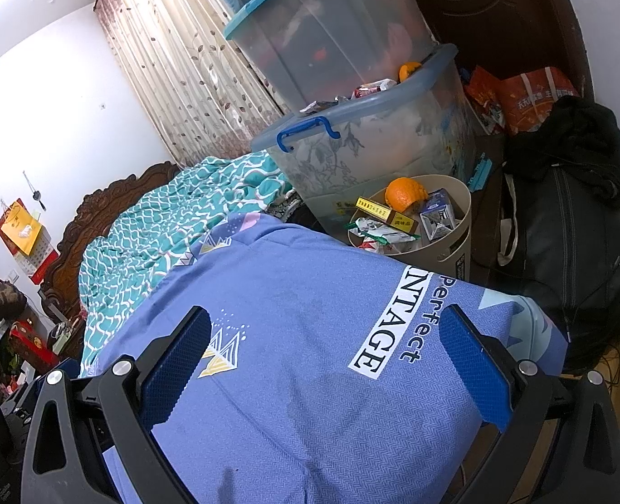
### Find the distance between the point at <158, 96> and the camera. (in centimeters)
182.1 centimeters

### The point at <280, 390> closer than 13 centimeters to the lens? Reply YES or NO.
NO

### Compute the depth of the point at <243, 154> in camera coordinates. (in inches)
71.1 inches

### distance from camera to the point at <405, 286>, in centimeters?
29.5 centimeters

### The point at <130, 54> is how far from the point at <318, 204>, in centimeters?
245.2 centimeters

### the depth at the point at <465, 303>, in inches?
9.4 inches

